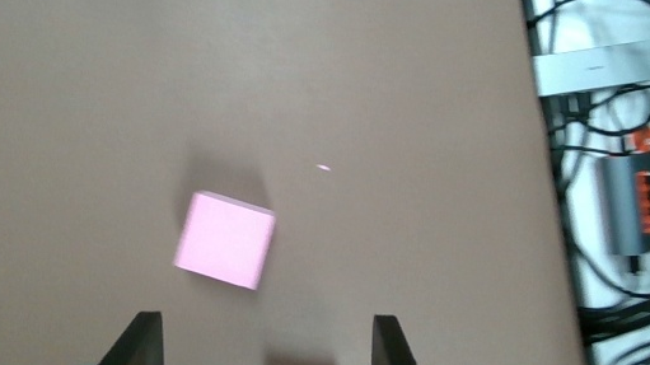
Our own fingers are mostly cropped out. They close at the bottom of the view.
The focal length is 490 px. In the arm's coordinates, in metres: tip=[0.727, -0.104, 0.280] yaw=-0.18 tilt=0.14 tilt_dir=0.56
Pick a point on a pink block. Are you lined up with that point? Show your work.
Pink block: at (227, 232)
Where the gripper would land: (255, 246)
Error right in the image ≈ -0.021 m
Error up in the image ≈ 0.011 m
Image right, in the arm's axes = (cos(yaw), sin(yaw)) = (cos(-0.18), sin(-0.18)) = (0.984, -0.179)
Image up, in the arm's axes = (-sin(yaw), cos(yaw)) = (0.179, 0.984)
Move = error right × image right + error up × image up = -0.021 × (0.984, -0.179) + 0.011 × (0.179, 0.984) = (-0.019, 0.015) m
New position = tip + move = (0.727, -0.104) + (-0.019, 0.015) = (0.708, -0.089) m
Length of the move = √((-0.019)² + 0.015²) = 0.024 m
Lined up (within 0.02 m)? 0.024 ≥ 0.02, so no
